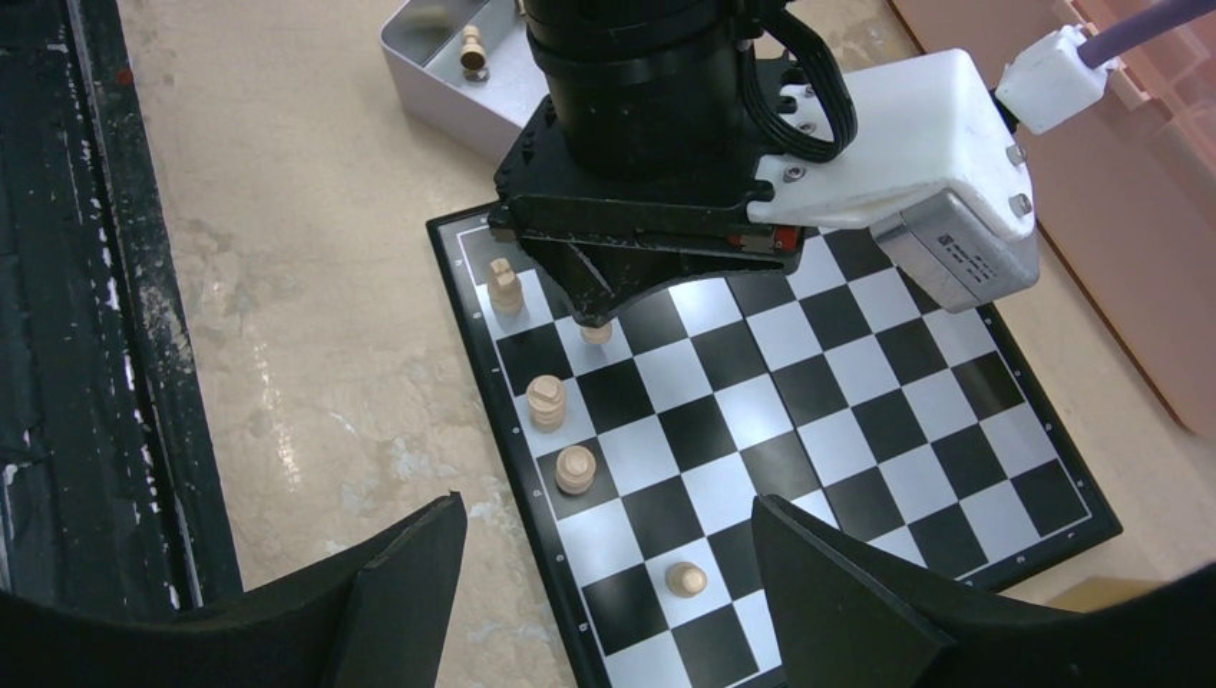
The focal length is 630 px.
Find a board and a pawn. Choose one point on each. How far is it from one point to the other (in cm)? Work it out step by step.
Board: pixel (803, 387), depth: about 32.3 cm
Pawn: pixel (504, 285), depth: about 28.9 cm
Offset across the image: about 15.7 cm
Depth offset = 32.3 - 28.9 = 3.4 cm
Straight-line distance = sqrt(offset across the image^2 + depth offset^2) = sqrt(15.7^2 + 3.4^2) = 16.1 cm
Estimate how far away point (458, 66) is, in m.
0.384
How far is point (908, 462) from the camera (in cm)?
31.6
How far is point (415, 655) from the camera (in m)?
0.106
